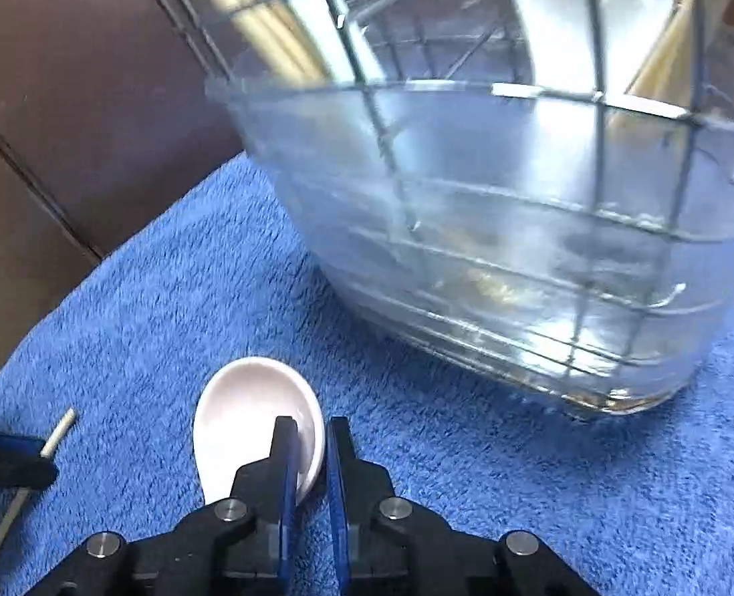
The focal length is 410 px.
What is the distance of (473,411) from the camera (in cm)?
12.4

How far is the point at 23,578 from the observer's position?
109mm

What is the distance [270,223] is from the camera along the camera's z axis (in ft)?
0.701

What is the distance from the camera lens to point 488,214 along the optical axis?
0.080m

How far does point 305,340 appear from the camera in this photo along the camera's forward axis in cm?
15.9

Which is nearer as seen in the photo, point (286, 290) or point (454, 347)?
point (454, 347)

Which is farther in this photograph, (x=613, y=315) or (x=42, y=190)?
(x=42, y=190)

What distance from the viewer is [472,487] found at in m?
0.109

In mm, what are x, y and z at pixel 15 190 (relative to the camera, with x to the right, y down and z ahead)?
(-291, -100, 244)

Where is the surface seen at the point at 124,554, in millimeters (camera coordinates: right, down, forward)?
(-42, 46, 54)

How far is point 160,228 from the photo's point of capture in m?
0.247

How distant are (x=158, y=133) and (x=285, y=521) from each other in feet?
1.025

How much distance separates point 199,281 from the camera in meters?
0.200

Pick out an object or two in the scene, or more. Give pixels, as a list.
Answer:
- clear utensil holder (536, 208)

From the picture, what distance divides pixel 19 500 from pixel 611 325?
0.255 m

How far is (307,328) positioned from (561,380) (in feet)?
0.321

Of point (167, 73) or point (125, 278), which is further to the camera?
point (167, 73)

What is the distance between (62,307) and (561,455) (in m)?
0.301
